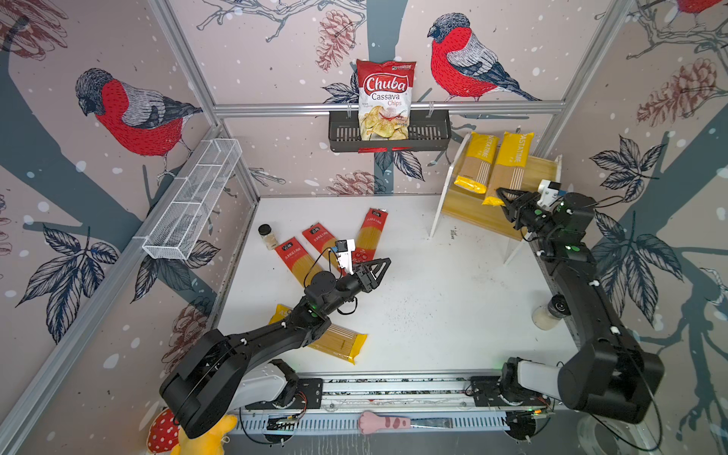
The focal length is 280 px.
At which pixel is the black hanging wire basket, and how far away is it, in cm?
(429, 130), 95.9 cm
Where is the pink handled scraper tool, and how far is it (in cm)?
(368, 422), 68.1 cm
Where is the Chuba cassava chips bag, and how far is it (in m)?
(385, 88), 0.855 m
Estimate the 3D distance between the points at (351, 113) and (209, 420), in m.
0.85
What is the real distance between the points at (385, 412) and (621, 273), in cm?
73.7
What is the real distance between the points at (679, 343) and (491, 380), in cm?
41.9
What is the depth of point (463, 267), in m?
1.00
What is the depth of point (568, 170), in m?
0.95
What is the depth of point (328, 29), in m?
0.81
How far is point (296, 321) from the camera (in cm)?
60.1
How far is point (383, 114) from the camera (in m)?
0.89
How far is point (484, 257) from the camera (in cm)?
105.0
